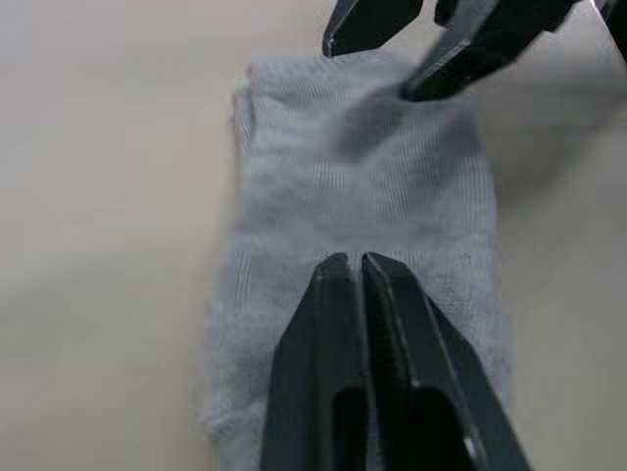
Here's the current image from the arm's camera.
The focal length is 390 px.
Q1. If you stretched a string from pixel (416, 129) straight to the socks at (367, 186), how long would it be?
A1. 3.1 centimetres.

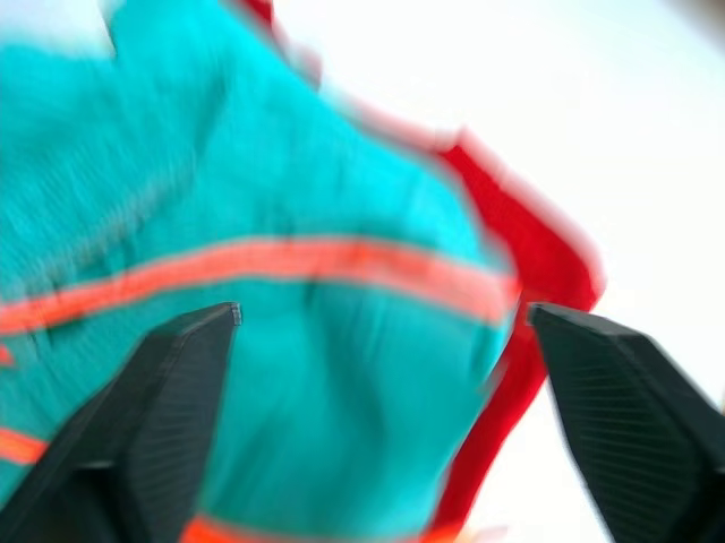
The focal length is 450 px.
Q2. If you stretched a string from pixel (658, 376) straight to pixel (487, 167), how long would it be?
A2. 16.0 centimetres.

